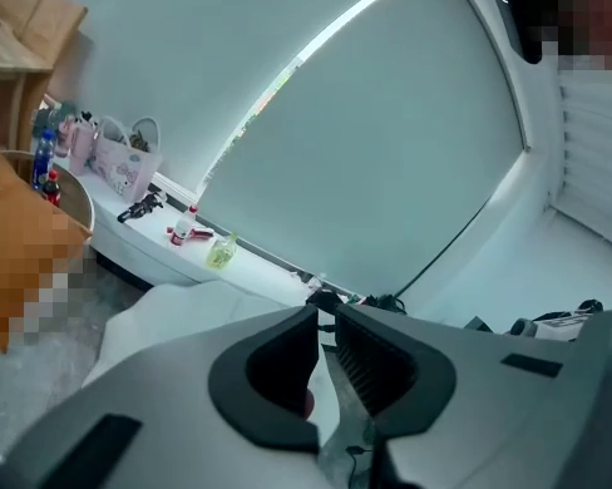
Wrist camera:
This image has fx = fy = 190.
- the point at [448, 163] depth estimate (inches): 35.0
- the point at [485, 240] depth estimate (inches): 46.3
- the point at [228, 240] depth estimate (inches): 31.3
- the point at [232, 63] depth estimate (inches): 20.2
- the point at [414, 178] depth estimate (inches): 35.9
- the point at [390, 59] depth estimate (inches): 21.4
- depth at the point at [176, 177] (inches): 29.9
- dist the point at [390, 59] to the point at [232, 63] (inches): 26.6
